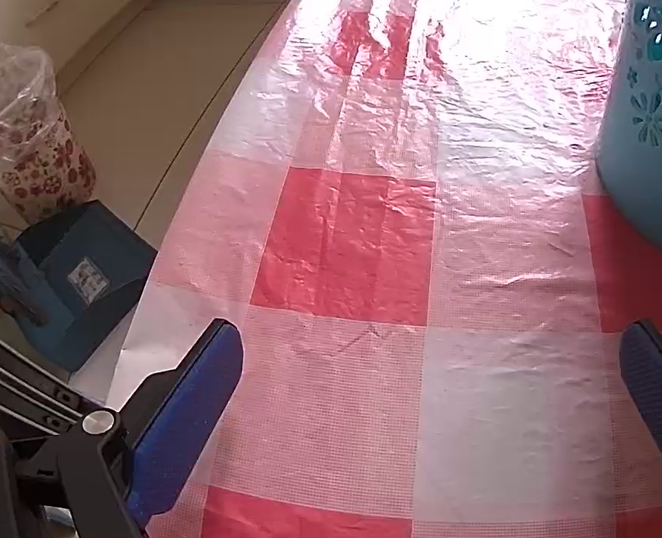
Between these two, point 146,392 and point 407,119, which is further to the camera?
point 407,119

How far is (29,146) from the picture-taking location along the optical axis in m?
0.62

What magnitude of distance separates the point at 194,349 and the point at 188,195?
3.05 inches

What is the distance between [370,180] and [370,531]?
0.12 meters

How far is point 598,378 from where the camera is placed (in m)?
0.12

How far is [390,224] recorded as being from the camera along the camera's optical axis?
156mm

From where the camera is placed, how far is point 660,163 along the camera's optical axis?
116mm

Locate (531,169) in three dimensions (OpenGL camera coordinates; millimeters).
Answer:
(75, 36, -162)

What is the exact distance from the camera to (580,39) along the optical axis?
7.92 inches

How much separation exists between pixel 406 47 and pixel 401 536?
0.662ft

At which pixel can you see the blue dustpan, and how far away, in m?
[81,276], 0.682 m

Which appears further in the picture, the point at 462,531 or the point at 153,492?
the point at 462,531

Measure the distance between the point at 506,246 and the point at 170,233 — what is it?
114 mm

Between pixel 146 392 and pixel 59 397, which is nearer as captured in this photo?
pixel 146 392

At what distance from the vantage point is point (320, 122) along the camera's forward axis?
0.598 ft

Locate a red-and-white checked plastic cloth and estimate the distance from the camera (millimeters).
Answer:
(356, 230), 156 millimeters

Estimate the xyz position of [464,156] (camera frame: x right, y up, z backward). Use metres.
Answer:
(0.050, 0.042, -0.168)

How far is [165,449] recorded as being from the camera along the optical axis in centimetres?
8.5

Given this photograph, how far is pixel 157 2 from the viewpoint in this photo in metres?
1.19
